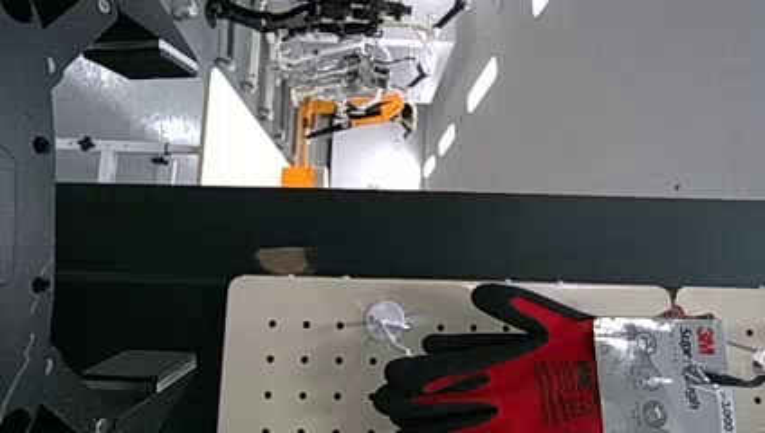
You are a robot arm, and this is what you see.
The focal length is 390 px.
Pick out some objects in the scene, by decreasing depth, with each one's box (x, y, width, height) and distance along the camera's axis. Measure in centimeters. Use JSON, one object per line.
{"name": "white pegboard hook", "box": [364, 301, 47, 56], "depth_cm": 33.4}
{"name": "beige pegboard", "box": [218, 276, 451, 157], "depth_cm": 33.1}
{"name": "red and black glove", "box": [373, 285, 230, 148], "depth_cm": 25.5}

